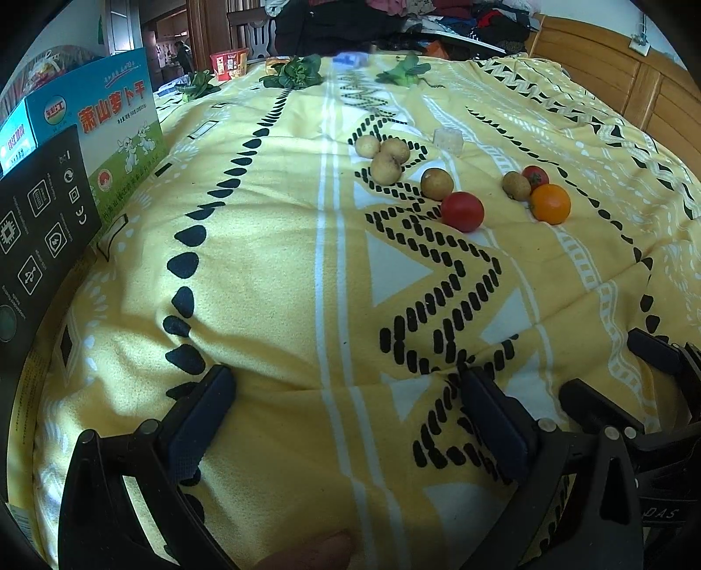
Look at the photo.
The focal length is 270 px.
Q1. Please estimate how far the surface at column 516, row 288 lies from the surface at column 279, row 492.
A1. 13.8 centimetres

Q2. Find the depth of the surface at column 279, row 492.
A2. 6.8 centimetres

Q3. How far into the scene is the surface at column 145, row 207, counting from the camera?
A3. 14.9 centimetres

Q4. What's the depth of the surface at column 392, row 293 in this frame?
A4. 11.6 centimetres

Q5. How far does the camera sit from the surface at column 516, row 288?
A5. 12.0 centimetres

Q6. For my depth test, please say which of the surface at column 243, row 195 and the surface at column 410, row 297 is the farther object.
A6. the surface at column 243, row 195

